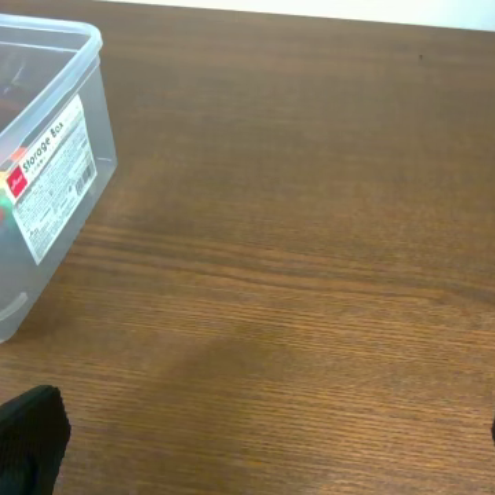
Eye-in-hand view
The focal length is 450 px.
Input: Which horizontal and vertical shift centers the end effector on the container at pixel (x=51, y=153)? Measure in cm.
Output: 12.4 cm to the left, 1.7 cm up
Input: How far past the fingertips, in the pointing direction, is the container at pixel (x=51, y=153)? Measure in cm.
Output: About 16.5 cm
